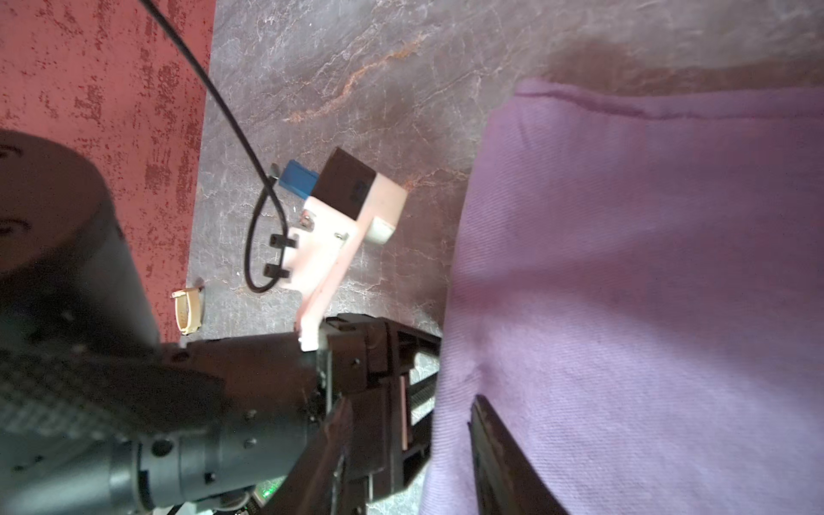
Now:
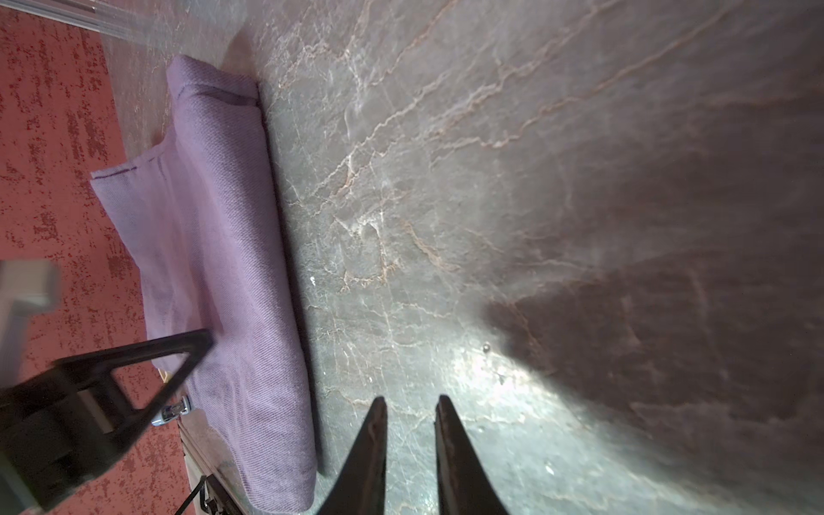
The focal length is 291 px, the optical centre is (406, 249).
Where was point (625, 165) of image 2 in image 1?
out of view
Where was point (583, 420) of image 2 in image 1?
out of view
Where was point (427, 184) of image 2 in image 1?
out of view
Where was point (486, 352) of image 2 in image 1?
out of view
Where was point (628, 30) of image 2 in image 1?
out of view
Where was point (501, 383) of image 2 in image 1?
out of view
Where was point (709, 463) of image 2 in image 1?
out of view
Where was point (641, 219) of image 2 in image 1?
out of view
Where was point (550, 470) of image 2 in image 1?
out of view
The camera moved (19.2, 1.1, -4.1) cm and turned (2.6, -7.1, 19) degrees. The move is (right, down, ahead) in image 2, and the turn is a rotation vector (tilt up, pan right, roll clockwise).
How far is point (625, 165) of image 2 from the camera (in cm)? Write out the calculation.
In image 1: out of view, so can't triangulate
Estimated depth ≈ 7.6 cm
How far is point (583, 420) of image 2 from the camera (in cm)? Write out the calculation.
In image 1: out of view, so can't triangulate
Estimated depth ≈ 9.2 cm
